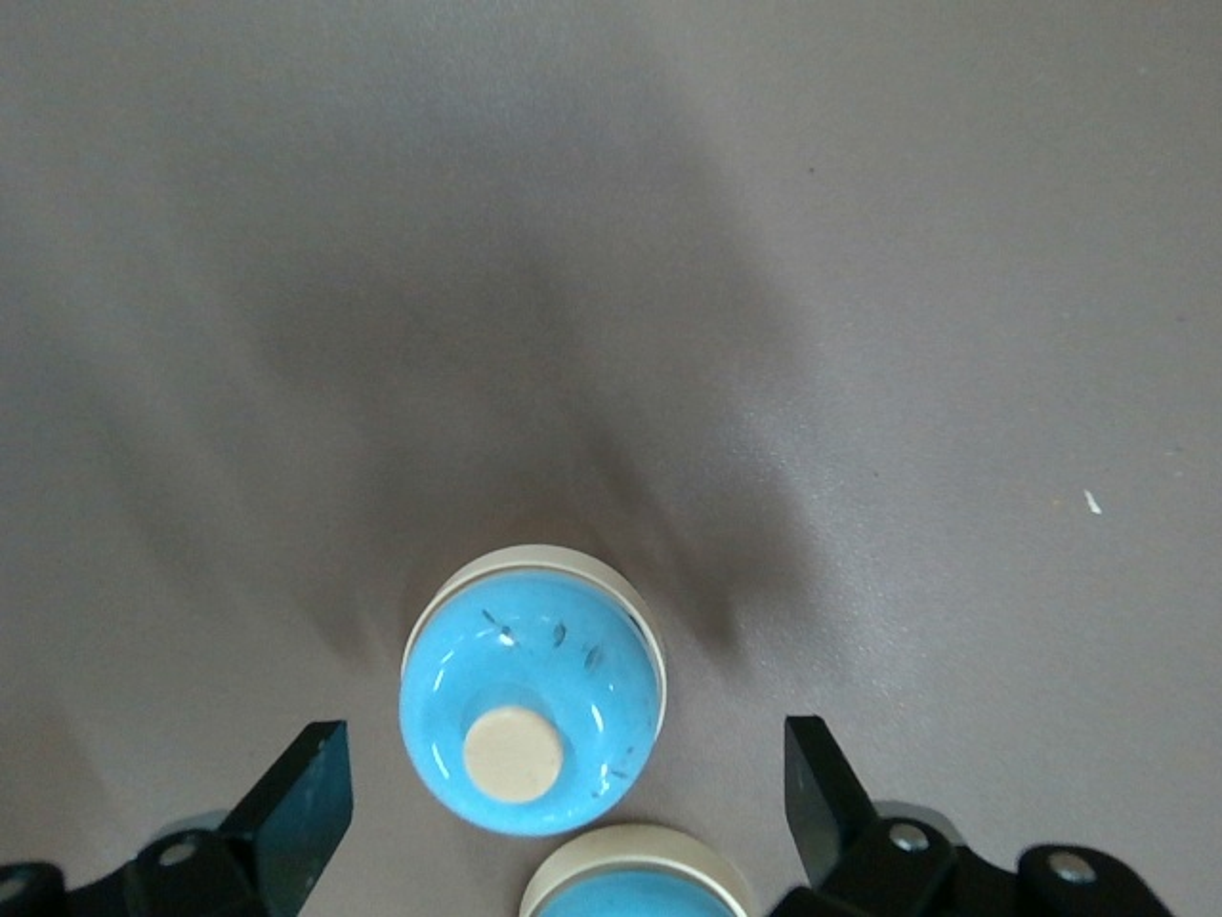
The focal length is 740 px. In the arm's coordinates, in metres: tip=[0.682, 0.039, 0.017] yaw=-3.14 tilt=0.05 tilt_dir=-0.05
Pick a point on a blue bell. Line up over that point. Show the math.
Blue bell: pixel (533, 692)
Spot straight below the gripper: (566, 730)
Gap right in the picture: about -0.005 m
Gap up in the picture: about 0.016 m
Picture right, in the arm's axes = (cos(yaw), sin(yaw)) = (cos(-3.14), sin(-3.14)) = (-1.000, -0.002)
Picture up, in the arm's axes = (-sin(yaw), cos(yaw)) = (0.002, -1.000)
Move = gap right * picture right + gap up * picture up = -0.005 * (-1.000, -0.002) + 0.016 * (0.002, -1.000) = (0.005, -0.016) m
Goal = tip + move = (0.682, 0.039) + (0.005, -0.016) = (0.687, 0.023) m
Length of the move = sqrt(0.005^2 + (-0.016)^2) = 0.017 m
Lined up before moving (within 0.02 m)? 0.017 < 0.02, so yes
